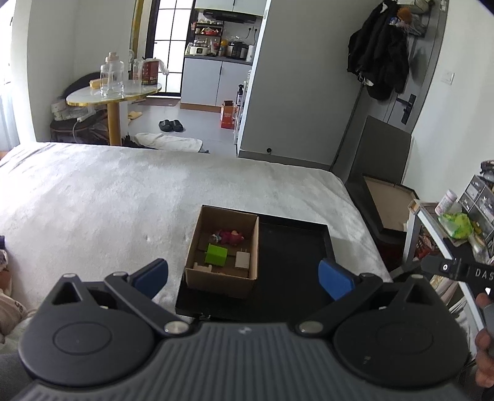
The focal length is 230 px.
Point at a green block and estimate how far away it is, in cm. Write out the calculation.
Pixel: (216, 255)
Edges: (206, 253), (226, 258)
Size in the image = sqrt((226 - 206)^2 + (258 - 253)^2) = 21 px
True size ≈ 5.1 cm
Depth = focal length * true size / size in the image = 230 * 5.1 / 21 = 55.9 cm
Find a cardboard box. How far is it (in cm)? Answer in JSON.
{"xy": [228, 280], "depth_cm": 47.0}
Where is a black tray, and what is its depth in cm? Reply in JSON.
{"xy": [287, 291], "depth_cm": 56.1}
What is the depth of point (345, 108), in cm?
181.2
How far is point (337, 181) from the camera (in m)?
1.062
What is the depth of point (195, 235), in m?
0.566
